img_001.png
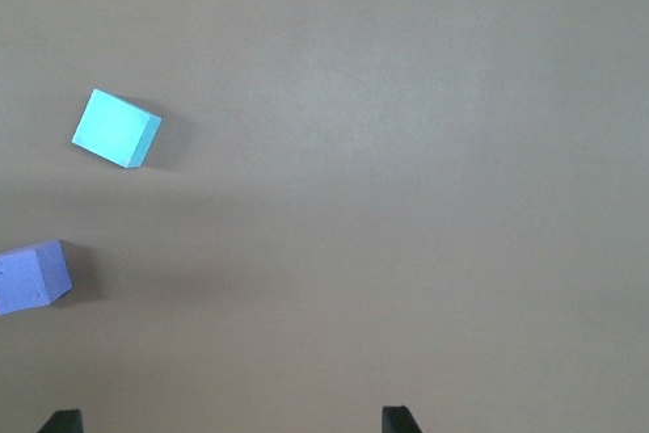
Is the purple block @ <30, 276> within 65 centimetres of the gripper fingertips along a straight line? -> yes
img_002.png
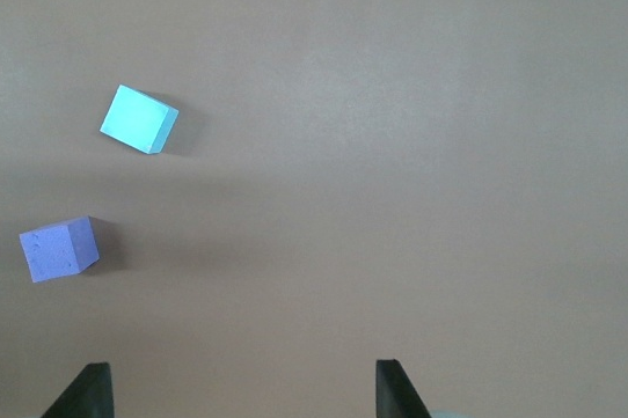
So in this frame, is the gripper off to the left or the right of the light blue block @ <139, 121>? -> right
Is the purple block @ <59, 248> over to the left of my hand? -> yes
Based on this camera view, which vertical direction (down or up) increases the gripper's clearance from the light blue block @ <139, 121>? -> down
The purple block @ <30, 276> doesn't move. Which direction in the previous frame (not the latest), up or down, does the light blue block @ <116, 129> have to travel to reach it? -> down
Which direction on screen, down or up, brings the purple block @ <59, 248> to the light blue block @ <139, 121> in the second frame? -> up
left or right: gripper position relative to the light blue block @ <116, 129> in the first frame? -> right
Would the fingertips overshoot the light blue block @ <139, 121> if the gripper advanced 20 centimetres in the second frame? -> no
